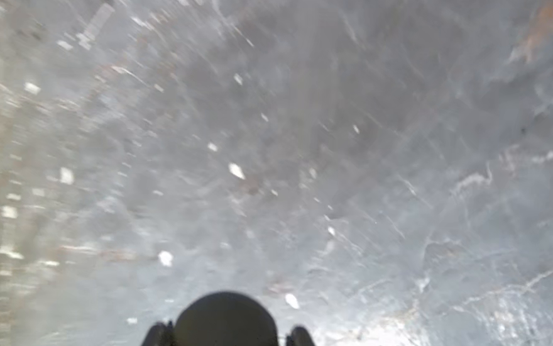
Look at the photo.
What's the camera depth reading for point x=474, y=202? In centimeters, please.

18.0

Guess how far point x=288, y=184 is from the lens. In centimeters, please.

18.8

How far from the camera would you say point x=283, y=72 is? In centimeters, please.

18.1

